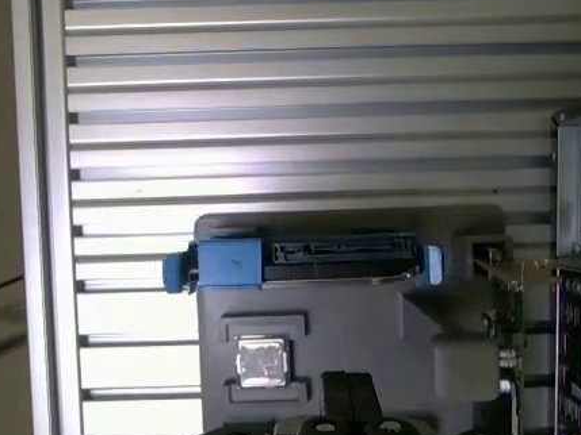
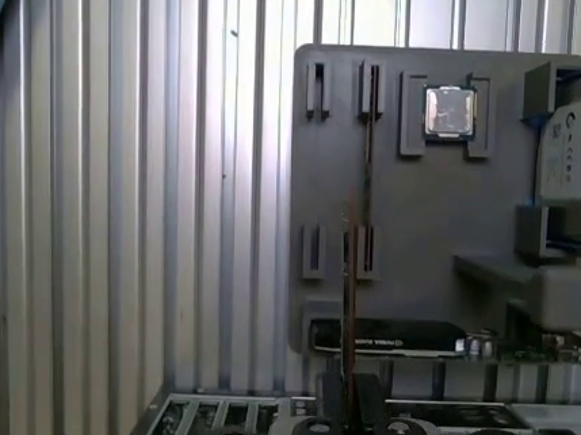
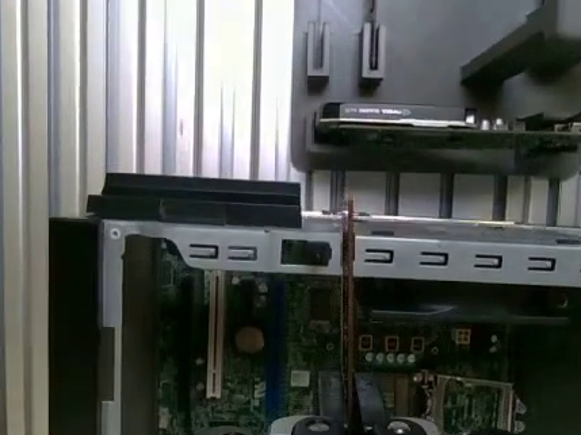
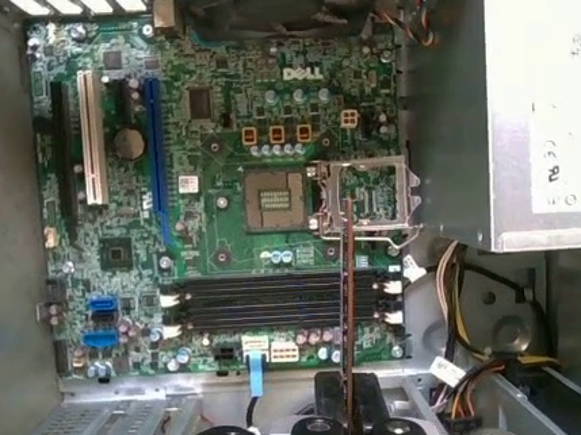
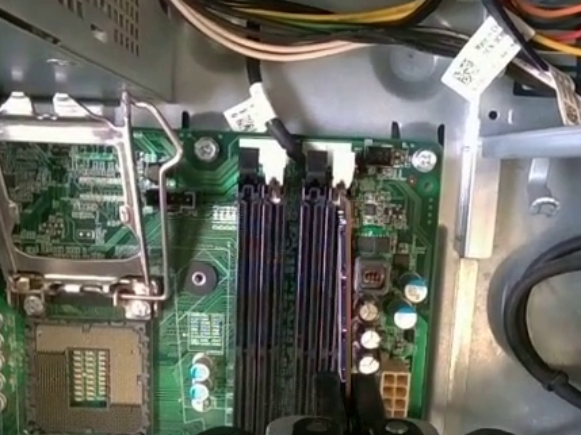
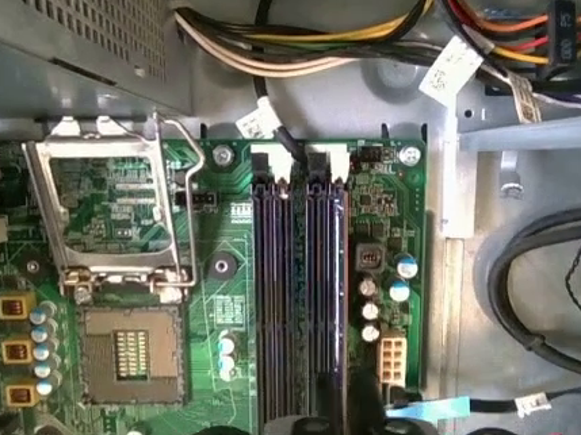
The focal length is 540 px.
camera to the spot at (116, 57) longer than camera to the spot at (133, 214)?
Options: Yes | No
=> No
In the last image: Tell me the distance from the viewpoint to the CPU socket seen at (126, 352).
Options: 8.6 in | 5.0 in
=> 8.6 in
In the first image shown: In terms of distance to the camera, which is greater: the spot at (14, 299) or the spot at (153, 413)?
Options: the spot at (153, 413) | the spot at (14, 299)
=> the spot at (14, 299)
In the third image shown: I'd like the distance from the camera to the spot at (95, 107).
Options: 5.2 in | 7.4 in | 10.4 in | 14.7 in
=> 14.7 in
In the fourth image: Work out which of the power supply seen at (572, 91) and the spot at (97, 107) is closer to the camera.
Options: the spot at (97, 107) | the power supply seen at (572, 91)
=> the power supply seen at (572, 91)
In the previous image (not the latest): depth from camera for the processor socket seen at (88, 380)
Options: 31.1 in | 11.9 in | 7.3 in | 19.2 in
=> 7.3 in
